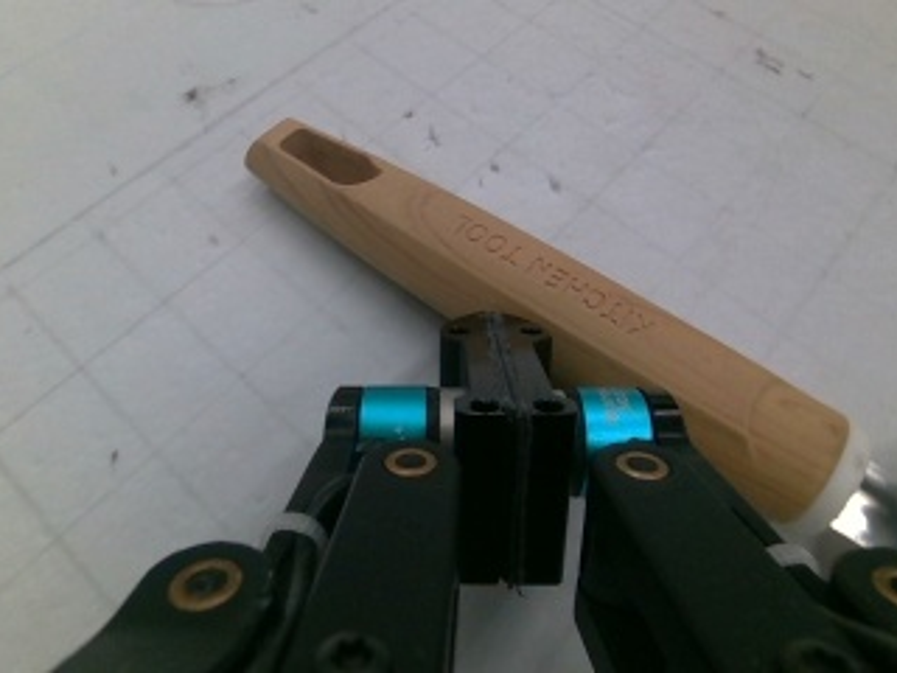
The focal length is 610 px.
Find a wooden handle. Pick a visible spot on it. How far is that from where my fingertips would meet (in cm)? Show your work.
Where the fingertips would meet: at (483, 376), depth ≈ 11.4 cm
Wooden handle: at (466, 262), depth ≈ 9.8 cm
Forward = object depth - fingertip depth = 9.8 - 11.4 = -1.6 cm
Right of the fingertips ≈ -0.4 cm
Down from the fingertips ≈ -1.9 cm
Distance = √(forward² + right² + down²) = √((-1.6)² + (-0.4)² + (-1.9)²) = 2.5 cm
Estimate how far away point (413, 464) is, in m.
0.071
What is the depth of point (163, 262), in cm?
12.5
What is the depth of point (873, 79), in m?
0.156
